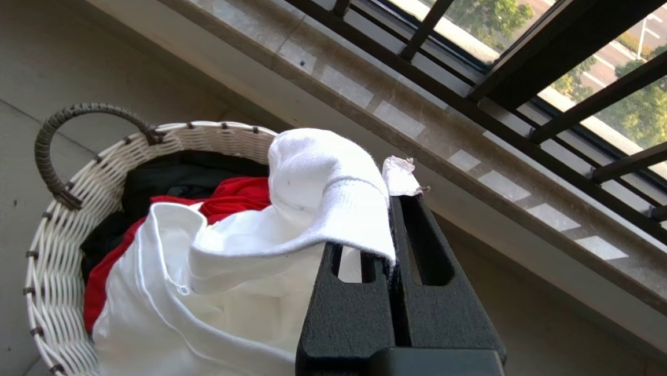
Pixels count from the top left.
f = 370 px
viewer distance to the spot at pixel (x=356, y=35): 60.4 centimetres
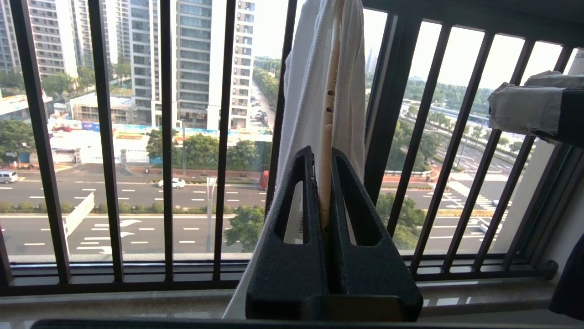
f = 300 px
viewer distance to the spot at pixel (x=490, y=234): 113.3 centimetres
